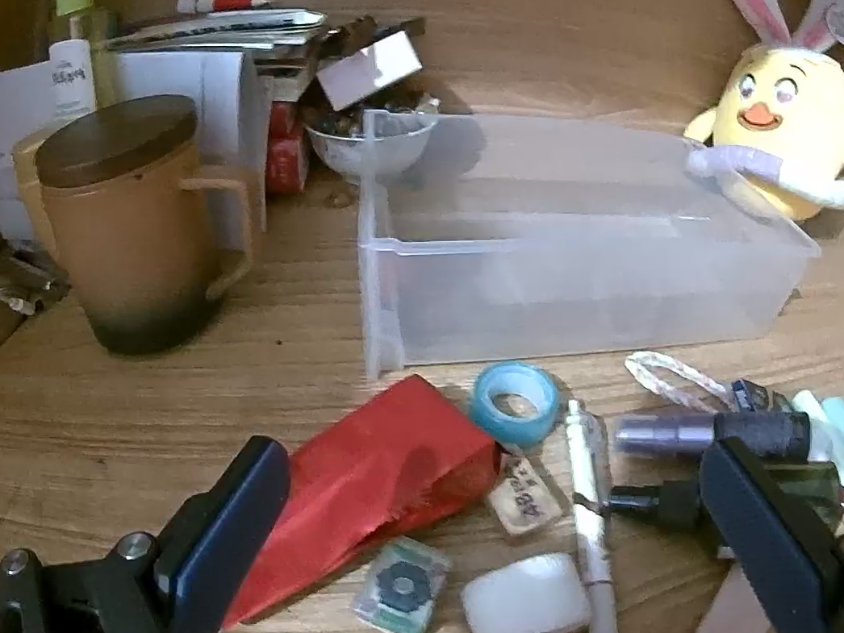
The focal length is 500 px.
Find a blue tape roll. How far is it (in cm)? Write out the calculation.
Pixel: (506, 377)
Edge pixels: (473, 391), (557, 415)
Apparent size = √((557 - 473)² + (415 - 391)²) = 87 px
Real size ≈ 3.8 cm
Depth = focal length × real size / apparent size = 500 × 3.8 / 87 = 21.8 cm
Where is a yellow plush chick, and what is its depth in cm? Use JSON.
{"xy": [788, 104], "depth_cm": 36.0}
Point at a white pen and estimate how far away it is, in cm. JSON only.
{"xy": [587, 497], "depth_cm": 18.8}
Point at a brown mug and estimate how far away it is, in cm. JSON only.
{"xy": [125, 181], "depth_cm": 16.0}
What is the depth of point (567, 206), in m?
0.380
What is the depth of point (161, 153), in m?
0.170
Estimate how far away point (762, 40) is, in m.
0.411
